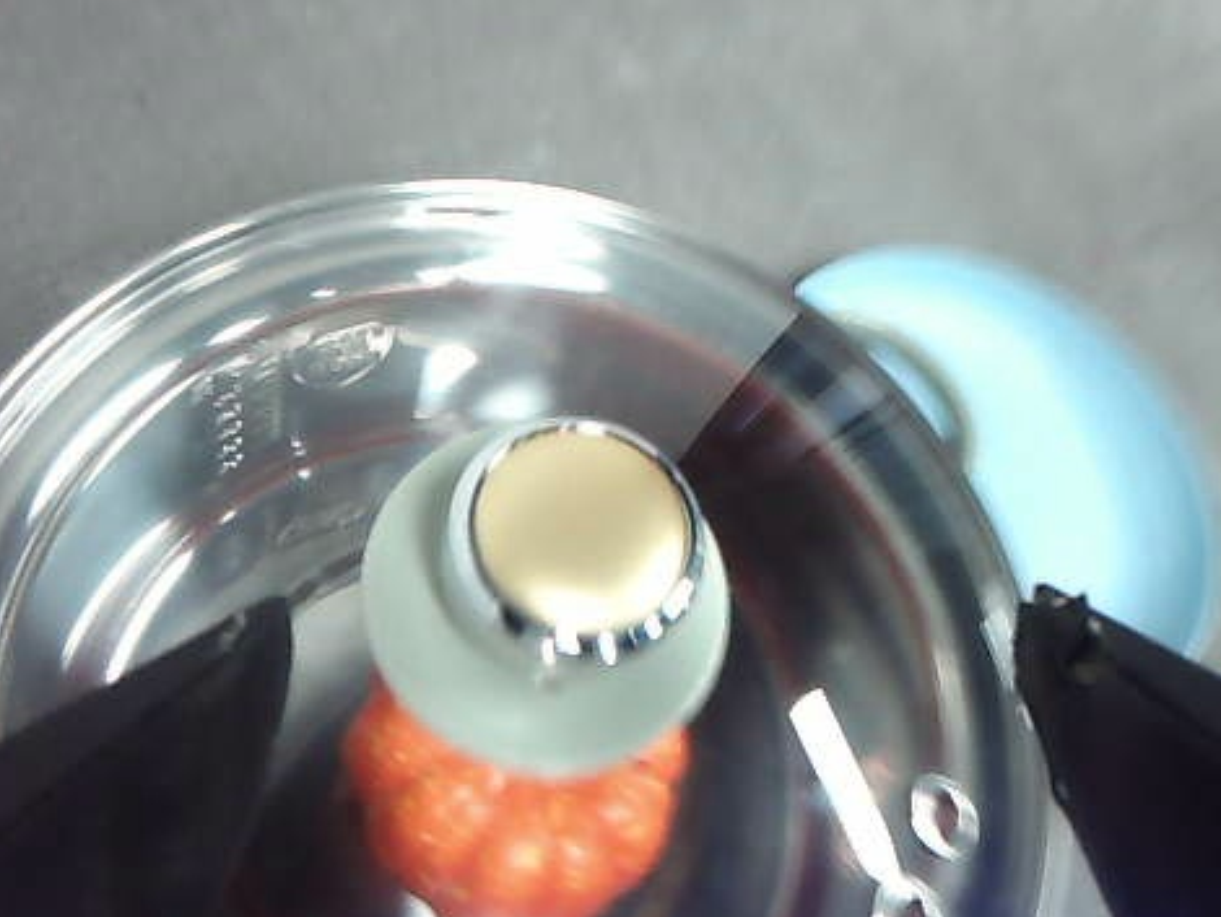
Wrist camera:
Q: Any idea how wide the lid knob at <565, 572> is (cm)?
A: 6.5
Q: How far away from the viewer does the lid knob at <565, 572> sit (cm)?
A: 20.0
